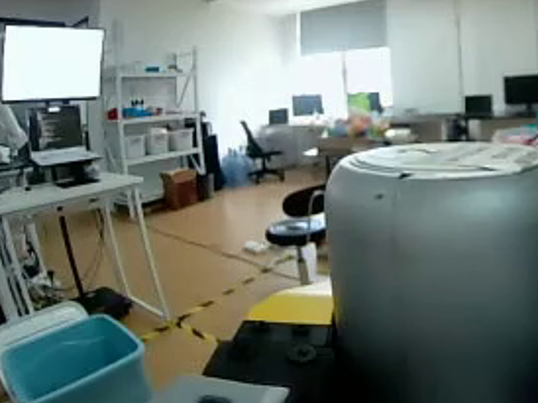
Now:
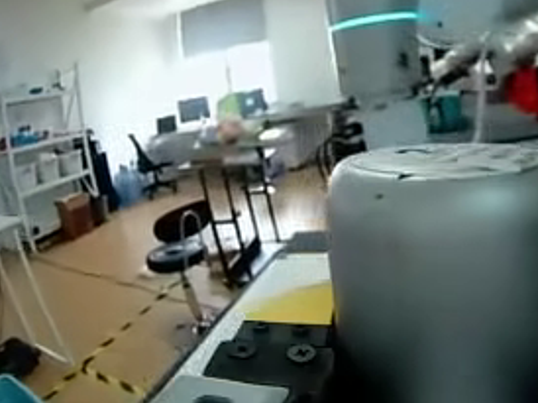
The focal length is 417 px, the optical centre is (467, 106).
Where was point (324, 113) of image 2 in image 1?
[439, 120]
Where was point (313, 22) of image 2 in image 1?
[435, 32]
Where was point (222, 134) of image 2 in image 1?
[351, 127]
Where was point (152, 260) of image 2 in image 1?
[272, 232]
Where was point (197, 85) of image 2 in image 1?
[312, 83]
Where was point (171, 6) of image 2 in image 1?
[292, 6]
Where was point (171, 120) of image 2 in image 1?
[283, 113]
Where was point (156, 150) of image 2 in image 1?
[266, 138]
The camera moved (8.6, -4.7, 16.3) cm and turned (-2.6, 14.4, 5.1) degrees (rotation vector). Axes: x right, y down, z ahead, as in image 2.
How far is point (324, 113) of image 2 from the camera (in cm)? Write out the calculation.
In image 1: (439, 120)
Lens distortion: too large to triangulate
Depth by eye ≈ 450.0 cm
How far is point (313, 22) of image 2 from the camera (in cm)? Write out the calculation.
In image 1: (435, 32)
Lens distortion: too large to triangulate
Depth by eye ≈ 458.6 cm
